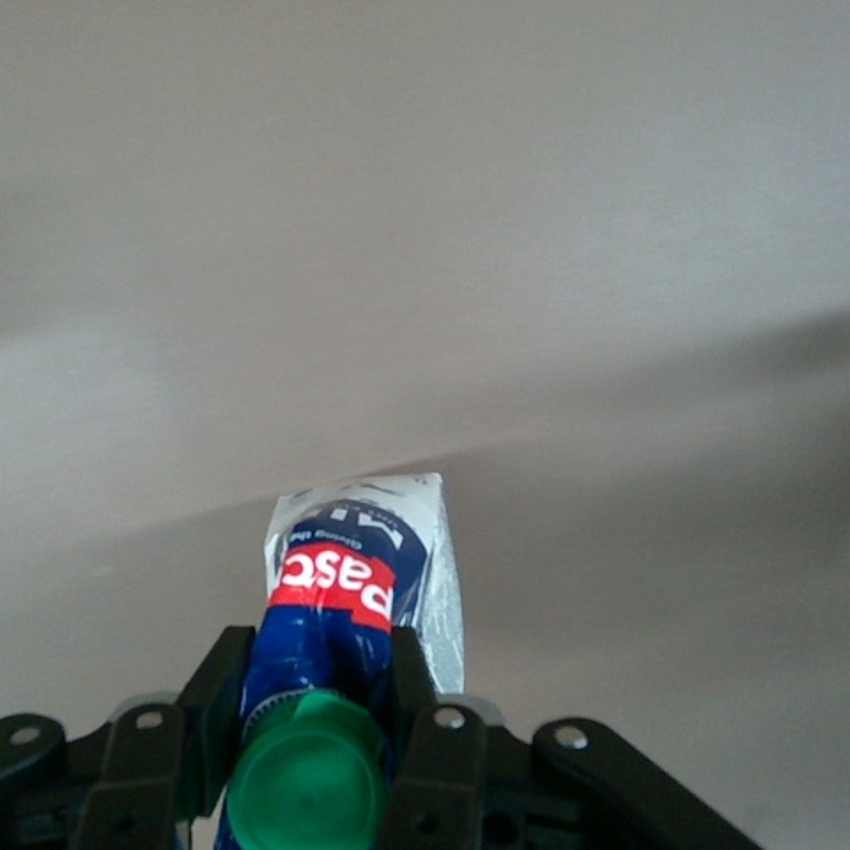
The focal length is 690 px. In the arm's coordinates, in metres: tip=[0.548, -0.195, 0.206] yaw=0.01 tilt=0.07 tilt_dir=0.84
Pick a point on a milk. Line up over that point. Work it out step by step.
Milk: at (365, 578)
Where the gripper would land: (316, 692)
Offset right in the picture ≈ 0.013 m
Offset up in the picture ≈ 0.026 m
Picture right, in the arm's axes = (cos(yaw), sin(yaw)) = (cos(0.01), sin(0.01)) = (1.000, 0.010)
Picture up, in the arm's axes = (-sin(yaw), cos(yaw)) = (-0.010, 1.000)
Move = offset right × picture right + offset up × picture up = 0.013 × (1.000, 0.010) + 0.026 × (-0.010, 1.000) = (0.013, 0.026) m
Target = tip + move = (0.548, -0.195) + (0.013, 0.026) = (0.561, -0.169) m
Distance to move = √(0.013² + 0.026²) = 0.029 m
Lined up before moving (within 0.02 m)? 0.029 ≥ 0.02, so no
